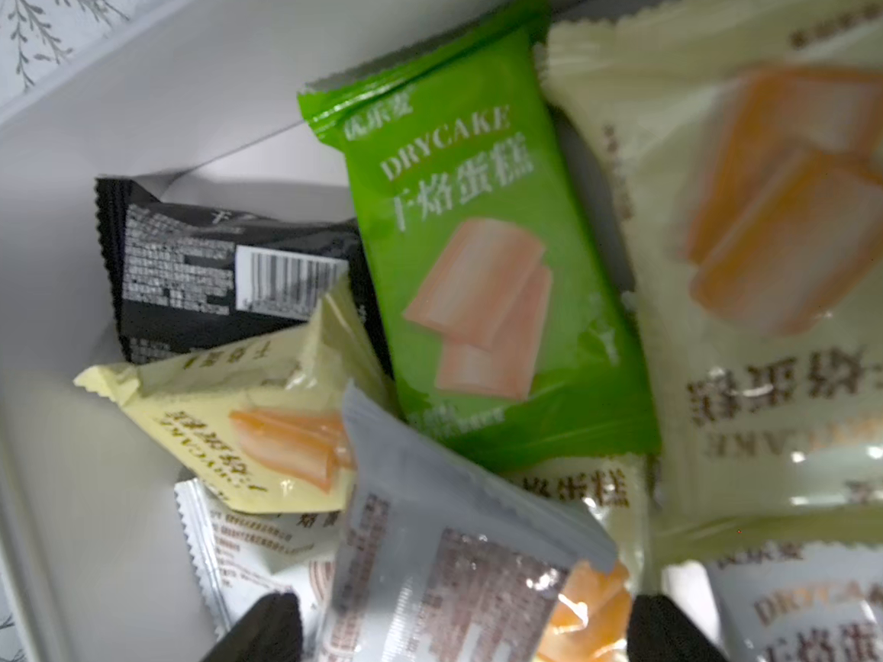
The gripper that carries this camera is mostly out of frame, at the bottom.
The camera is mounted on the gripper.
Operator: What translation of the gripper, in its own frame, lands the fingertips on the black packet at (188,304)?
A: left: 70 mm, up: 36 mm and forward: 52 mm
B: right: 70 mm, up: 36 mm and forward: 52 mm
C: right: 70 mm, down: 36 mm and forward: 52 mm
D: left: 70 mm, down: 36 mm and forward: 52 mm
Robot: A
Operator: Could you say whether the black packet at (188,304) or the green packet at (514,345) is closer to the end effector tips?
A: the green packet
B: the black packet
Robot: A
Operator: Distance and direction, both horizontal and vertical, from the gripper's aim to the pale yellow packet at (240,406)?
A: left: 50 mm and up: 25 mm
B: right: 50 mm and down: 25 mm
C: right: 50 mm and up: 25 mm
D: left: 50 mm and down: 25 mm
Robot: A
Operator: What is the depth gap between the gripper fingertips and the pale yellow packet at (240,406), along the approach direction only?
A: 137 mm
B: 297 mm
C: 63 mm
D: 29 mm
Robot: D
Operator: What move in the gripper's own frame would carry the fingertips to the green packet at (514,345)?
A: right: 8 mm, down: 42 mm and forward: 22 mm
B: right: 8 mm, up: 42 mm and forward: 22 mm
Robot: B
